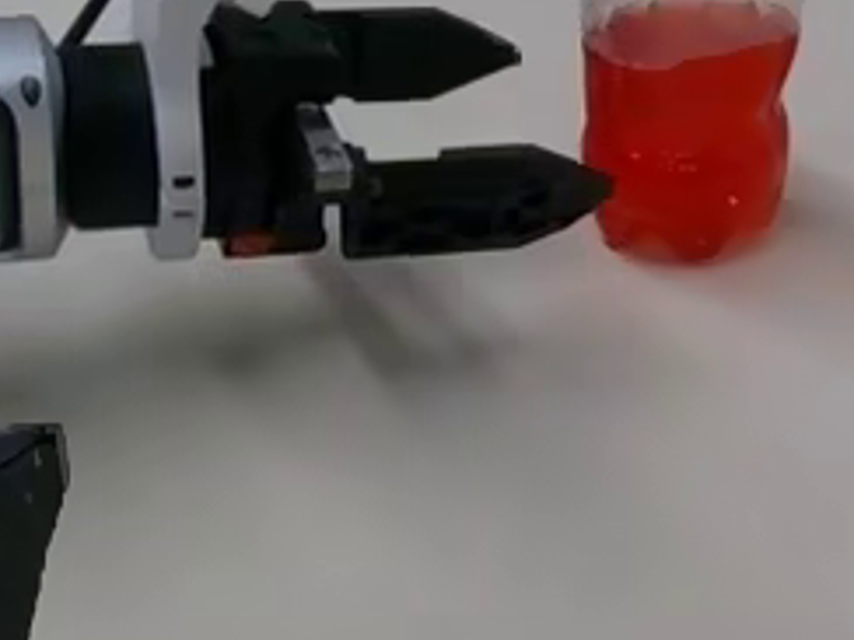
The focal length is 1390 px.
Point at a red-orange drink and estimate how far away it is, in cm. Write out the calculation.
Pixel: (684, 134)
Edge pixels: (586, 131), (785, 131)
Size in pixels = 785 - 586 = 199 px
Real size ≈ 5.7 cm
Depth = focal length · real size / size in pixels = 1390 · 5.7 / 199 = 39.8 cm
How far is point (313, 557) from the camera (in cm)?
33.2
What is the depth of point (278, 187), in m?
0.35
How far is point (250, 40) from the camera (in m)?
0.34
